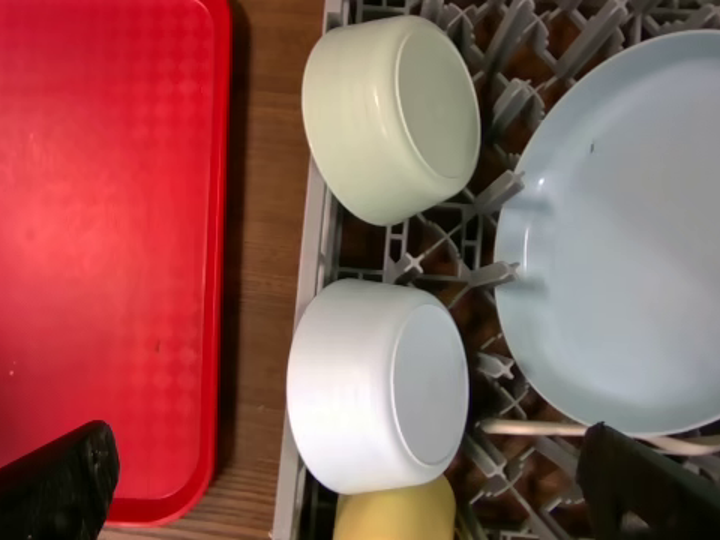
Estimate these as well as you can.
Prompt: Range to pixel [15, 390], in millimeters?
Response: 345

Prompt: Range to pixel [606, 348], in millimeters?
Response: 257

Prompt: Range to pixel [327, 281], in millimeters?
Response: 278

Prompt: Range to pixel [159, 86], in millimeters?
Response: 366

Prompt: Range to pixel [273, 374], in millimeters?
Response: 350

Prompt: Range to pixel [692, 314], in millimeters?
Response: 221

